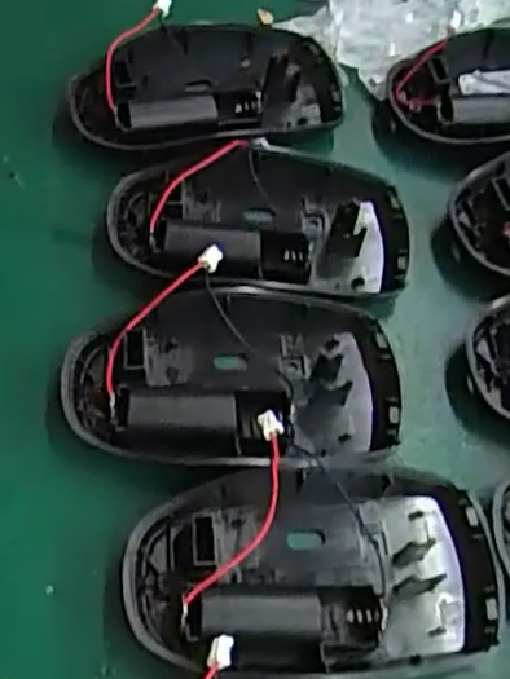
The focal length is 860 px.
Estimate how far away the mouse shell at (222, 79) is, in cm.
33.6
